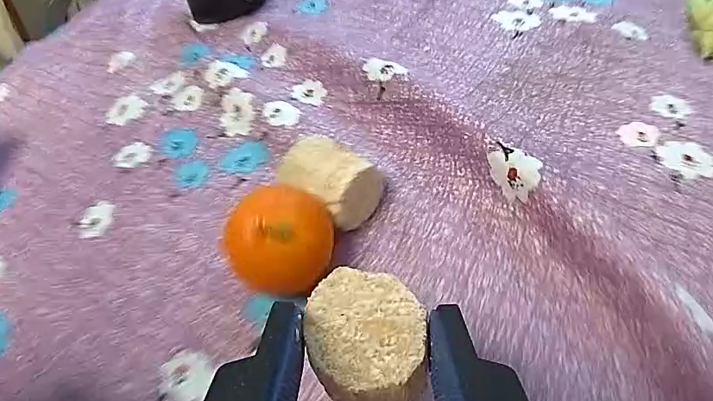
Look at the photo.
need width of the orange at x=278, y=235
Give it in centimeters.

3.7 centimetres

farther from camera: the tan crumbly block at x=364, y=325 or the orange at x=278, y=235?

the orange

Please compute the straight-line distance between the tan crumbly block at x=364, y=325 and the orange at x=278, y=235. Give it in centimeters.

6.0 centimetres

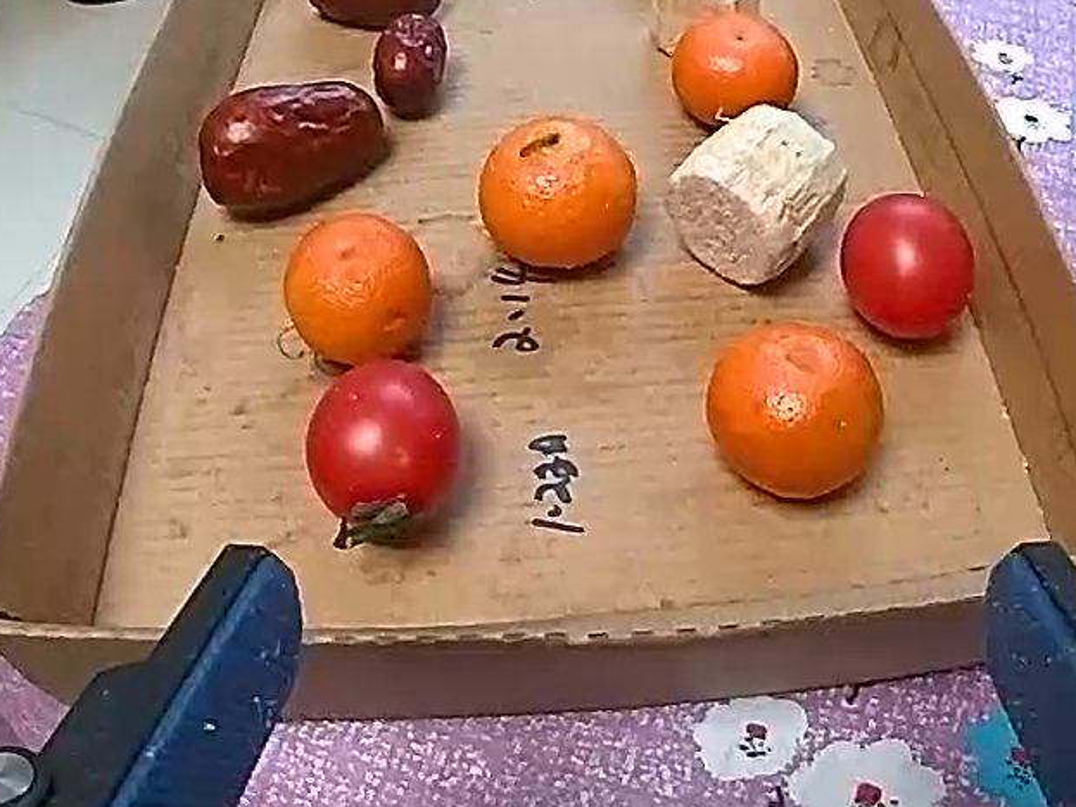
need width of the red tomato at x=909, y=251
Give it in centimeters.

2.9 centimetres

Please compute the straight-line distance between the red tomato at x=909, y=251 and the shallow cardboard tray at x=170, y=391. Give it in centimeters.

16.7 centimetres

